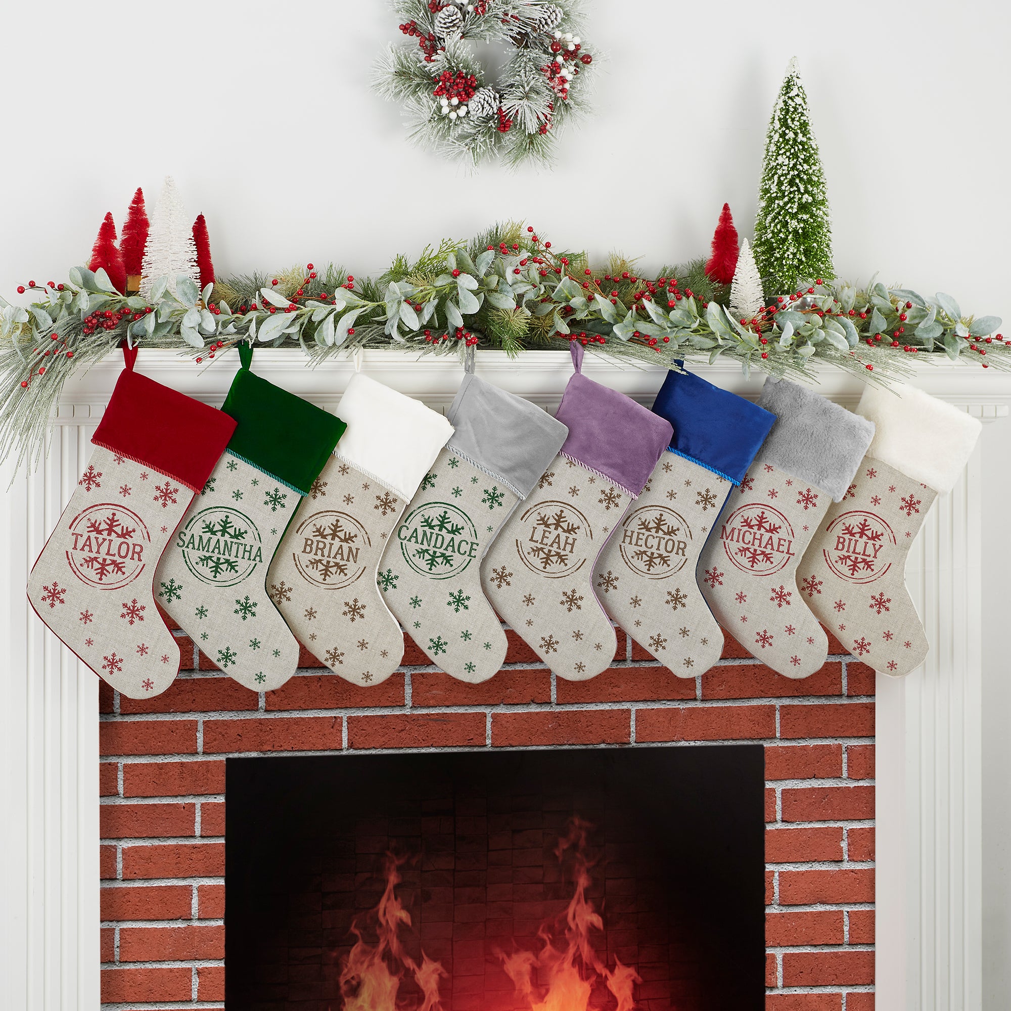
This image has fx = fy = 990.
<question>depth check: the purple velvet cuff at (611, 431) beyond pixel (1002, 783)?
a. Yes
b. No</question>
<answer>b.</answer>
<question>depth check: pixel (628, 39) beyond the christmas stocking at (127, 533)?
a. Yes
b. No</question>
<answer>a.</answer>
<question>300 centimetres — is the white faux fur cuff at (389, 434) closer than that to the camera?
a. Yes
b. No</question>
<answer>a.</answer>
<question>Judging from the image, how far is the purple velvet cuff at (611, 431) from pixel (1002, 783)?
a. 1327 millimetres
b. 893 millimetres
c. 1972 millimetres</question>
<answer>b.</answer>
